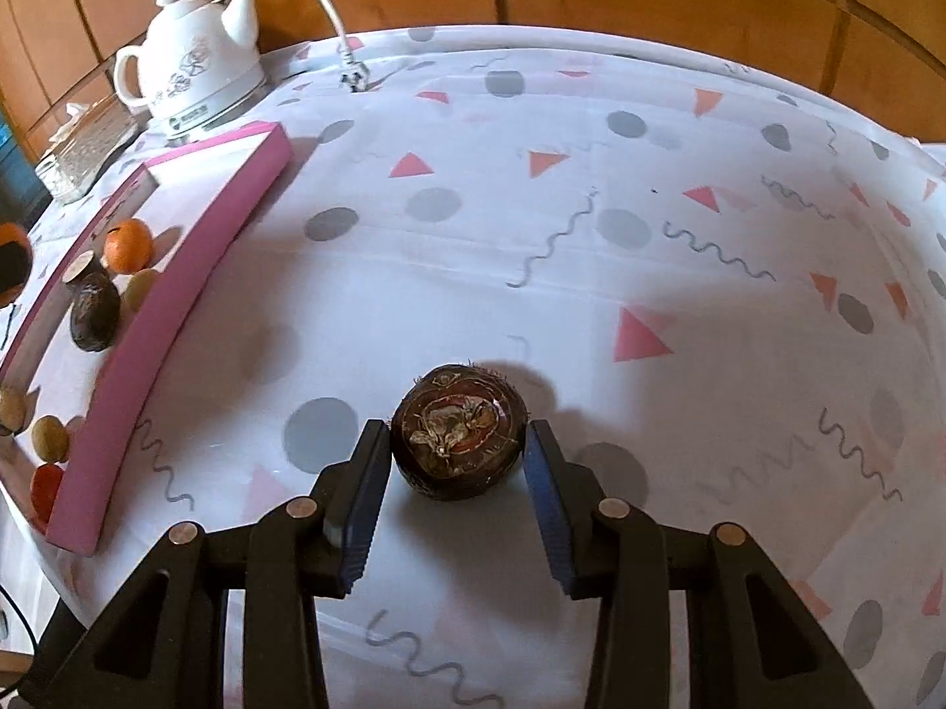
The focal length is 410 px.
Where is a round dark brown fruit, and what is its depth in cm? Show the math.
Position in the image: (459, 431)
Endpoints: (415, 490), (502, 377)
Size in the image = √((502 − 415)² + (490 − 377)²) = 143 px
Physical size ≈ 4.5 cm
Distance = focal length × physical size / size in the image = 410 × 4.5 / 143 = 12.9 cm
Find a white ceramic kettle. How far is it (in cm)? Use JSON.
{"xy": [196, 65], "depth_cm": 30.0}
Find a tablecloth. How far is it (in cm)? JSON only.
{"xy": [664, 256], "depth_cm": 18.2}
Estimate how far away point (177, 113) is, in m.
0.33
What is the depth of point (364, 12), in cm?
36.6
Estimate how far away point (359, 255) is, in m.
0.20
